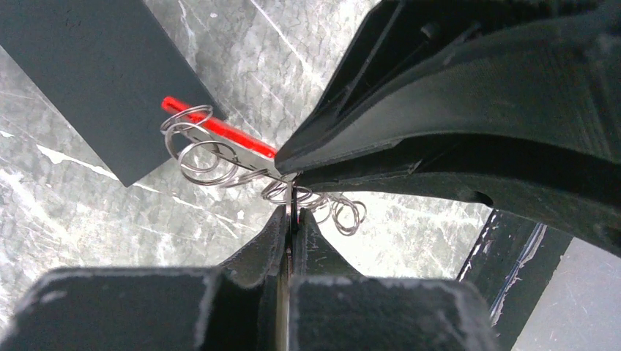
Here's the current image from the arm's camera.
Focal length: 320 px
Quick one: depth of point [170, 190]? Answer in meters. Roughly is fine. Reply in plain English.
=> Along the camera's viewing axis, point [170, 190] is 0.29 meters out.
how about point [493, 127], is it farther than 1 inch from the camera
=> yep
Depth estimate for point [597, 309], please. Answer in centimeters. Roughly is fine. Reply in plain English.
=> Relative to the camera, point [597, 309] sits at a depth of 41 centimeters.
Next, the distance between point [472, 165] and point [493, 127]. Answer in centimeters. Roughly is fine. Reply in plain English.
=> The direct distance between point [472, 165] and point [493, 127] works out to 2 centimeters.
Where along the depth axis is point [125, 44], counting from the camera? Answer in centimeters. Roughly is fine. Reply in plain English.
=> Point [125, 44] is at a depth of 24 centimeters.
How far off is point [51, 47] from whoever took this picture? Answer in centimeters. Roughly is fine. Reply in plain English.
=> The distance from the camera to point [51, 47] is 23 centimeters.
